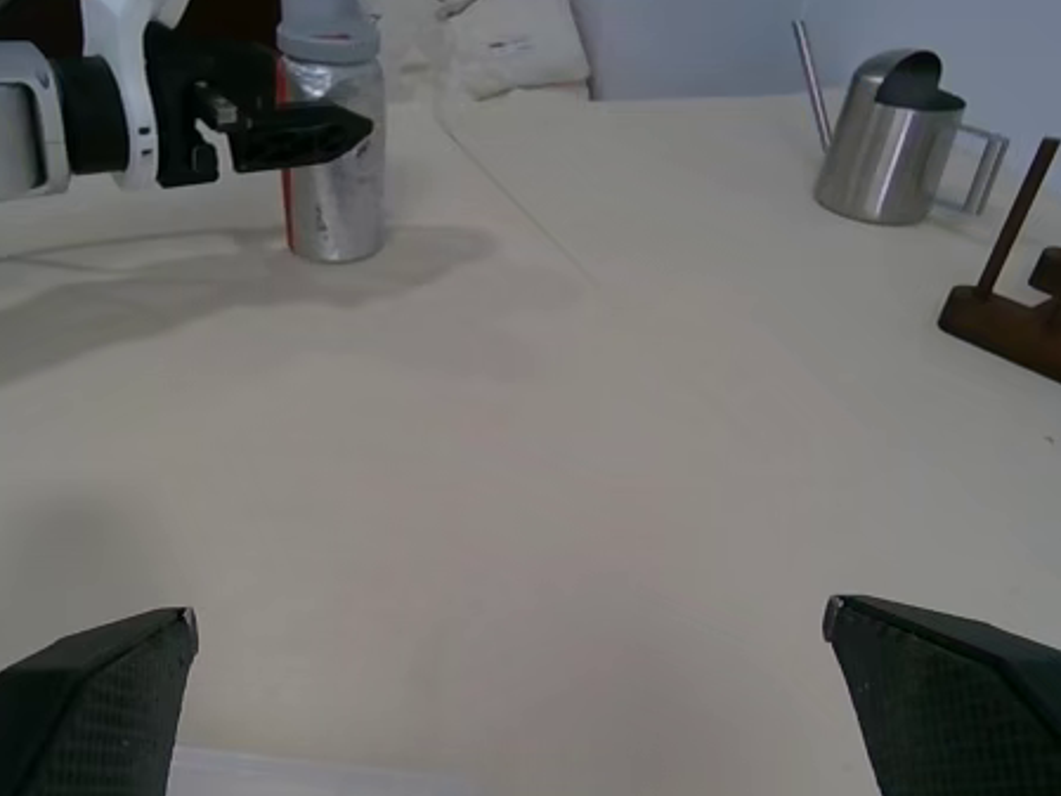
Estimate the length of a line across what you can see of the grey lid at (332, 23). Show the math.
Actual span ≈ 4.3 cm
Edges: (282, 23), (372, 23)
Span in pixels = 372 - 282 = 90 px
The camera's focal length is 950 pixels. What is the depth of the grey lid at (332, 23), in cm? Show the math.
Distance = focal length * actual span / span in pixels = 950 * 4.3 / 90 = 45.4 cm
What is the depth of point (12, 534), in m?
0.328
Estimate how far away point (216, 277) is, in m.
0.488
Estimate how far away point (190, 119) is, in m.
0.411
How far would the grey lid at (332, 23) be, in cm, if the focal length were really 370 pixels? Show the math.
Distance = focal length * actual span / span in pixels = 370 * 4.3 / 90 = 17.7 cm
